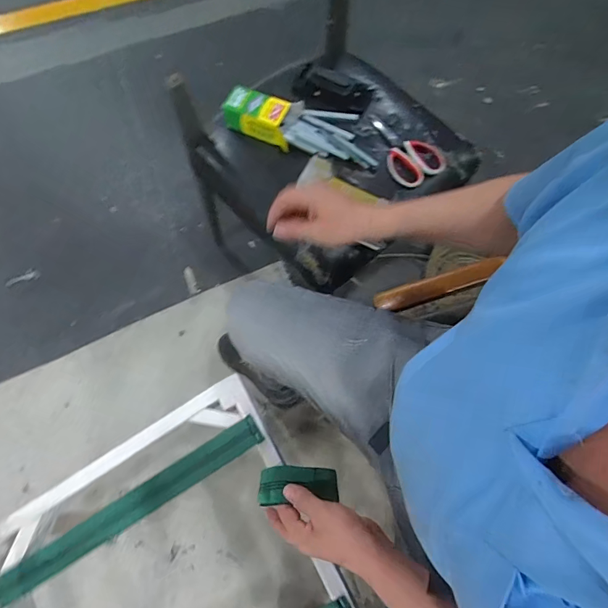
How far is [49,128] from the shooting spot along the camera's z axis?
1455 millimetres

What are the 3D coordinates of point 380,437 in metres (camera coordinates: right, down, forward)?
(0.103, 0.179, 0.524)

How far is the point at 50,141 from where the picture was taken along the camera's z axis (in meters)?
1.473

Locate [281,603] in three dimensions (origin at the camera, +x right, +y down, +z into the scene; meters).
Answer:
(-0.053, 0.710, 0.928)

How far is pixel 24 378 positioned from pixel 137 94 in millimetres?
1026

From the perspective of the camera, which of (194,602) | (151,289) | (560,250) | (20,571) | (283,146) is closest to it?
(560,250)

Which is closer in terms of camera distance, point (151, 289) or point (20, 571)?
point (20, 571)

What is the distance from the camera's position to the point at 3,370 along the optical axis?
1259 millimetres

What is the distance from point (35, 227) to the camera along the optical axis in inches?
48.91

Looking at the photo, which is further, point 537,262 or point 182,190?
point 182,190

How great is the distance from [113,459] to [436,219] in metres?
0.611

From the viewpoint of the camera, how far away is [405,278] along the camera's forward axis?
1.153 metres

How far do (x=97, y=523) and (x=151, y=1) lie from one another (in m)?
2.234

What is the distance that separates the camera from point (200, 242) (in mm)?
1256

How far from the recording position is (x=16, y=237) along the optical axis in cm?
124.1

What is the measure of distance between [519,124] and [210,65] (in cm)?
121.5

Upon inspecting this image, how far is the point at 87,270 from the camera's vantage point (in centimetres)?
128.3

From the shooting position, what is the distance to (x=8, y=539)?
23.59 inches

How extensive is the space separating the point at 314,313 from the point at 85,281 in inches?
40.18

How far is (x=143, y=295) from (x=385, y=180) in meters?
0.889

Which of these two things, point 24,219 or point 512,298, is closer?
point 512,298

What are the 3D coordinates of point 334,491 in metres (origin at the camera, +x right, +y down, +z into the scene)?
(0.042, 0.254, 0.530)

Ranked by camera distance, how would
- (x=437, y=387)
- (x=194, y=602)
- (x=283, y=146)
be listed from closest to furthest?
1. (x=437, y=387)
2. (x=283, y=146)
3. (x=194, y=602)
